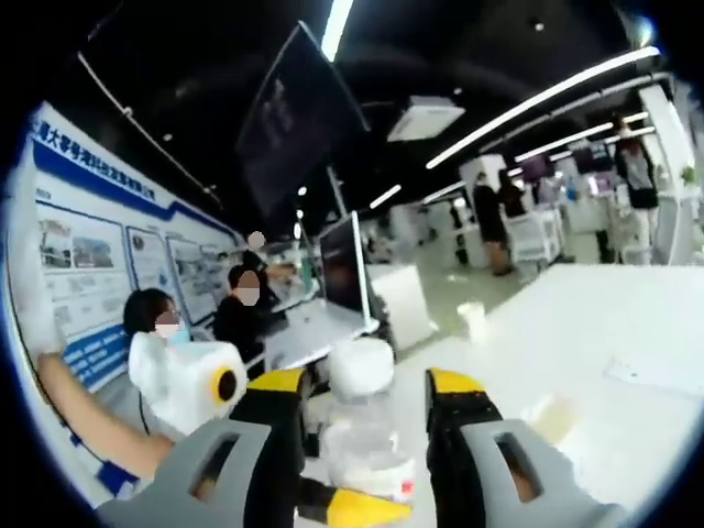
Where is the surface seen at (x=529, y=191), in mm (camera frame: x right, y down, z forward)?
(2400, -1100, 2599)

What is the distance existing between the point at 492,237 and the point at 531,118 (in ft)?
9.370

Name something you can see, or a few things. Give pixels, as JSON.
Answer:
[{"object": "white cap", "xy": [362, 366]}]

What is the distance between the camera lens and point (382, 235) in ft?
14.852

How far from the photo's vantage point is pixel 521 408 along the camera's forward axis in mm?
262

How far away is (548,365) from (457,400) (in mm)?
431

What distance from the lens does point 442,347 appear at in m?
0.574

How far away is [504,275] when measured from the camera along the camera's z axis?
2.860 metres

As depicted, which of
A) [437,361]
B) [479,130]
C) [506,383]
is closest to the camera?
[506,383]

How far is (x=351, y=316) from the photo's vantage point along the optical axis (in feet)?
1.830

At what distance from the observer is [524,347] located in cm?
41.6

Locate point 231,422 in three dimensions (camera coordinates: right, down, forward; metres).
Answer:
(-0.042, 0.050, 0.054)

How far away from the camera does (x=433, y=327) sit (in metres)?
2.259

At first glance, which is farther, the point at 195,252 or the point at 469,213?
the point at 469,213

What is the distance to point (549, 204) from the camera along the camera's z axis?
7.705 ft

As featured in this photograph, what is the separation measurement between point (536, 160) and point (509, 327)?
10.609ft

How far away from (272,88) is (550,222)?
344.3 cm

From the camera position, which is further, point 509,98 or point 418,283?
point 509,98
